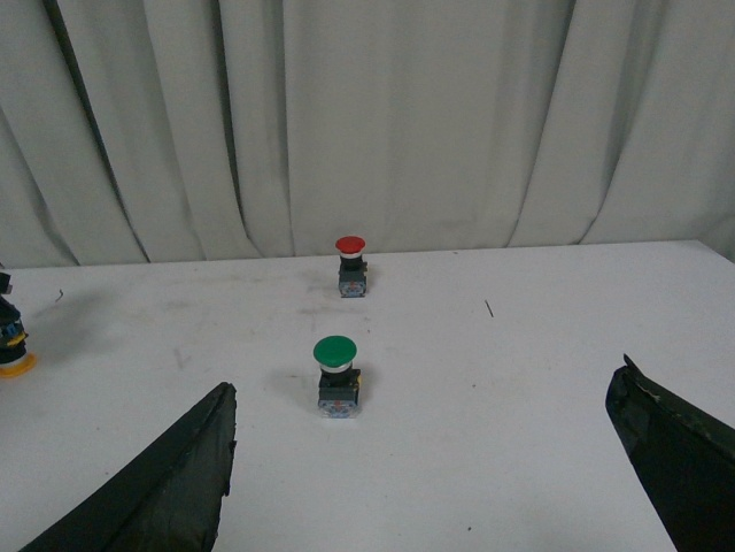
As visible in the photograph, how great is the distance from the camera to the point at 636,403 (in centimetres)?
9.1

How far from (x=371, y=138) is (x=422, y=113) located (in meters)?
0.07

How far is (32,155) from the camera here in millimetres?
593

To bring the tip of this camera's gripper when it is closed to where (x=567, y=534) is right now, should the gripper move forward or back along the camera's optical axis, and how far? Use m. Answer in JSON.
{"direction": "forward", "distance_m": 0.230}

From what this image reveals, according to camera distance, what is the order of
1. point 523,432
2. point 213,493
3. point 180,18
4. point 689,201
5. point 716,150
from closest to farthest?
point 213,493
point 523,432
point 180,18
point 716,150
point 689,201

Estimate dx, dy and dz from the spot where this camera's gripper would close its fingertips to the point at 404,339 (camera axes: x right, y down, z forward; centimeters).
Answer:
(3.4, 4.5, 43.0)

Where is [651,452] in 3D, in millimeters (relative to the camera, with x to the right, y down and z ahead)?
(55, 33, 87)

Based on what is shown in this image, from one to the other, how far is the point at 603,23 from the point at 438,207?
0.29 metres

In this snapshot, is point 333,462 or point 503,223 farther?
point 503,223

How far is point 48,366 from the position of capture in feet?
1.66

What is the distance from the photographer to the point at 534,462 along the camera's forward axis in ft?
1.26

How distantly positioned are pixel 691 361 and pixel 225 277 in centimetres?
58.8

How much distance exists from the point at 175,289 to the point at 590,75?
61.1 cm

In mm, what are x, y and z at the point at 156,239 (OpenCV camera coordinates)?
(-316, -62, 678)

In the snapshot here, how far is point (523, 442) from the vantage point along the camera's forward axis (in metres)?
0.40

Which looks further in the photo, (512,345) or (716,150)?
(716,150)

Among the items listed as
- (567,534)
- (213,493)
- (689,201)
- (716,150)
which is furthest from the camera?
(689,201)

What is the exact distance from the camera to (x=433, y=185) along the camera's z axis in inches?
25.10

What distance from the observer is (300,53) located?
528 millimetres

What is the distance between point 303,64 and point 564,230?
0.45 meters

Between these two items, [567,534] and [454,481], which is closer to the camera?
[567,534]

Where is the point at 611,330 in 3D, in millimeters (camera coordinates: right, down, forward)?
(285, 58, 534)

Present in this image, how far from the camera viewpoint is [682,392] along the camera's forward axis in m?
0.45

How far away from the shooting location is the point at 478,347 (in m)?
0.52

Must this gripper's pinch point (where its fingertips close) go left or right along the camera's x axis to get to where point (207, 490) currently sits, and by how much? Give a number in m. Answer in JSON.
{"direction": "left", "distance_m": 0.038}

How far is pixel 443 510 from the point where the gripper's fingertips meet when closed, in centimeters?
29.6

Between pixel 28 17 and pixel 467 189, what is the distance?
1.843ft
